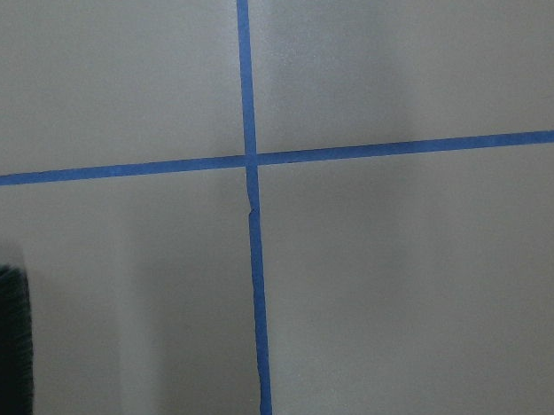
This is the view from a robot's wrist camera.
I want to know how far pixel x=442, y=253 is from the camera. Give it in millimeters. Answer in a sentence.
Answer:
Relative to the camera, pixel x=442, y=253 sits at a depth of 333 mm.
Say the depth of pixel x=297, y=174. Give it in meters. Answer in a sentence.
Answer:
Along the camera's viewing axis, pixel x=297, y=174 is 0.346 m out.
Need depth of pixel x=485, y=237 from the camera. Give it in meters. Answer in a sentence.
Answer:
The z-distance from the camera to pixel x=485, y=237 is 0.331 m.
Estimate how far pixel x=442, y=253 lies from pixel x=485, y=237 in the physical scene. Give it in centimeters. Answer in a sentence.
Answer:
The distance of pixel x=485, y=237 from pixel x=442, y=253 is about 3.6 cm.
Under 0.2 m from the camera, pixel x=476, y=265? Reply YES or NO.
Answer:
NO
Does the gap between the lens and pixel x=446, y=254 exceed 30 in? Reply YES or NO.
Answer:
NO
